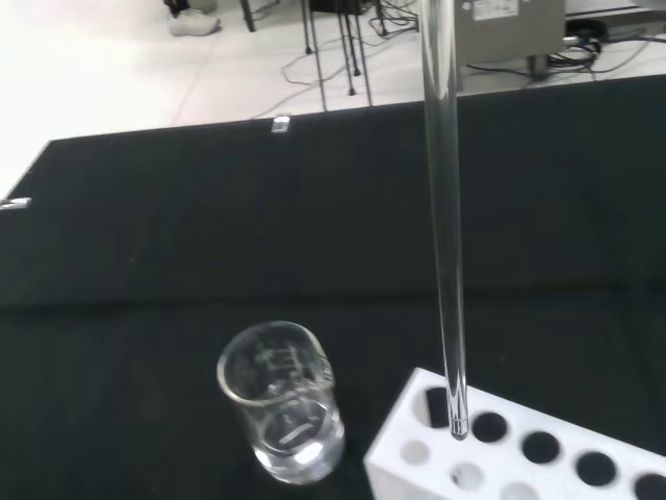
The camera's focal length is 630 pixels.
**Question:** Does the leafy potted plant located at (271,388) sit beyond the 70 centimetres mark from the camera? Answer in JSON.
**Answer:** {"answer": null}

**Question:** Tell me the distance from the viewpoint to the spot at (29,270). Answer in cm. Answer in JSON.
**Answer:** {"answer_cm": 69}

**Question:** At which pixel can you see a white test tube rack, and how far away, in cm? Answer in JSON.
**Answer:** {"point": [417, 459], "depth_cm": 35}

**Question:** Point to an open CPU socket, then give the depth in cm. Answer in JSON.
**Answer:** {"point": null, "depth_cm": null}

